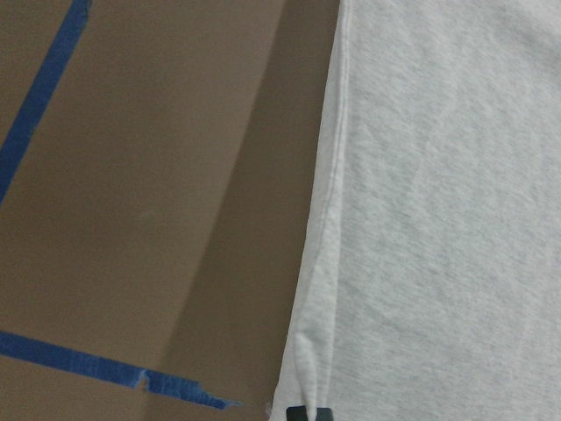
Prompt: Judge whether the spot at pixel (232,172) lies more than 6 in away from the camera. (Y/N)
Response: Y

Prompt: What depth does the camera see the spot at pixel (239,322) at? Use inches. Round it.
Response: 8 in, roughly.

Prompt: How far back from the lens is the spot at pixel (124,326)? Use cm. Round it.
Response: Depth: 20 cm.

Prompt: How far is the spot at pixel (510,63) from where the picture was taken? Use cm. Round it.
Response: Looks like 27 cm.

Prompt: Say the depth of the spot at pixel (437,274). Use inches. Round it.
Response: 10 in or so.

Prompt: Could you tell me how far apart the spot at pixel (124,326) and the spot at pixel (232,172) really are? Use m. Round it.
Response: Roughly 0.09 m.

